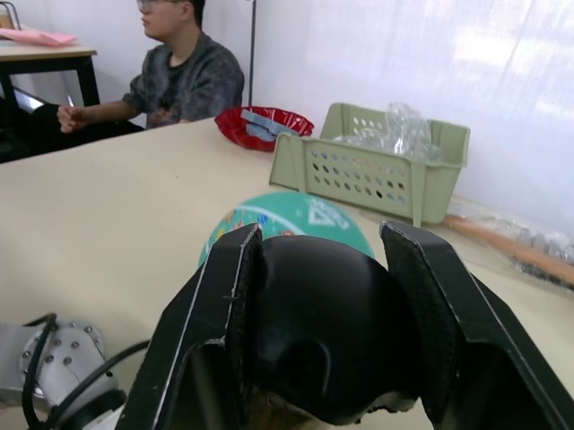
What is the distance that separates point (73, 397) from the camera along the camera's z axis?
0.224 m

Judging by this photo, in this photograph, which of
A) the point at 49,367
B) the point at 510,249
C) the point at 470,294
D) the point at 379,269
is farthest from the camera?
the point at 510,249

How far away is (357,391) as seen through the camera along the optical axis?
2.42 inches

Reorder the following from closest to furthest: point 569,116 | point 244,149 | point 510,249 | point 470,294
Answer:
point 470,294
point 510,249
point 569,116
point 244,149

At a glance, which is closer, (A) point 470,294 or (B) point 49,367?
(A) point 470,294

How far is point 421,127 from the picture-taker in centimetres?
57.1

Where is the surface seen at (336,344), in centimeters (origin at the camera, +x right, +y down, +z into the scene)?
(0.9, 2.4, 6.4)

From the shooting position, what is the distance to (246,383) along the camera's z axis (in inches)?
2.52

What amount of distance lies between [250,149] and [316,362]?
0.745 m

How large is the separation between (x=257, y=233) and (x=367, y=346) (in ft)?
0.126

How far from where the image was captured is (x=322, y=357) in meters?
0.063

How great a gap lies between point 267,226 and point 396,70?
637 mm

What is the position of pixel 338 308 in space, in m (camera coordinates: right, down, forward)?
(0.010, 0.019, 0.069)

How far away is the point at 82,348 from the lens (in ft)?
0.854

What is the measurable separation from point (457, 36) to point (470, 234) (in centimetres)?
40.1

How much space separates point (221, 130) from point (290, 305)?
30.24 inches

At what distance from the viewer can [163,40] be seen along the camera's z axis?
1.163 m

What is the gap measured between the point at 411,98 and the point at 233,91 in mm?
581

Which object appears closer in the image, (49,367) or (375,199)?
(49,367)

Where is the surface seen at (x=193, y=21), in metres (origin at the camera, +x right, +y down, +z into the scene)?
(-0.304, -0.628, 1.145)

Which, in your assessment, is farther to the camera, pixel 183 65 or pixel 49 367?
pixel 183 65

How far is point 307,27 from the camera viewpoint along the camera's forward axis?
2.853 ft

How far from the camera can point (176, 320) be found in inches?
2.38
